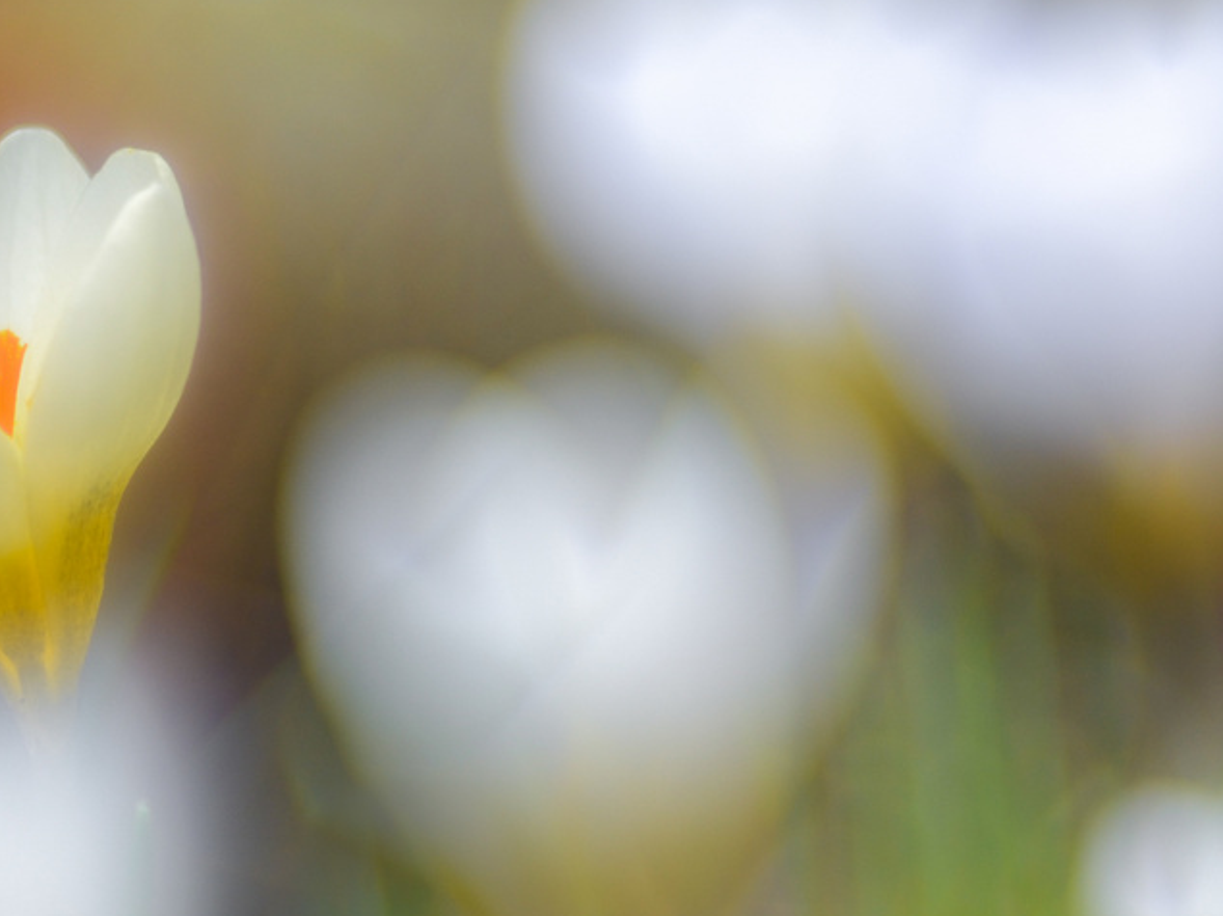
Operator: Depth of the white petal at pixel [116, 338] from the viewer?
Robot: 20 cm or so.
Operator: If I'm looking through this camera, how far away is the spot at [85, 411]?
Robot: The camera is 21 cm from the spot at [85, 411].
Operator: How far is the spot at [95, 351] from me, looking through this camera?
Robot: It's roughly 20 cm from the lens.
